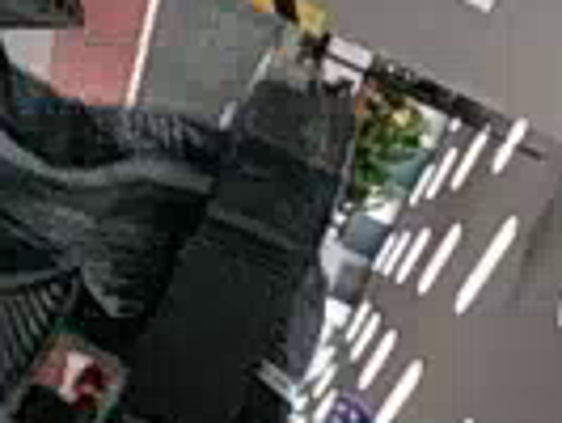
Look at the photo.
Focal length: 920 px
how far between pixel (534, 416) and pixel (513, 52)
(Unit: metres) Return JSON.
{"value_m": 3.1}
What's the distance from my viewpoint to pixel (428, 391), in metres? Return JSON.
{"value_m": 7.1}
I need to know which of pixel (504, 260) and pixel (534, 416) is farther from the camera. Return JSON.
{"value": "pixel (504, 260)"}
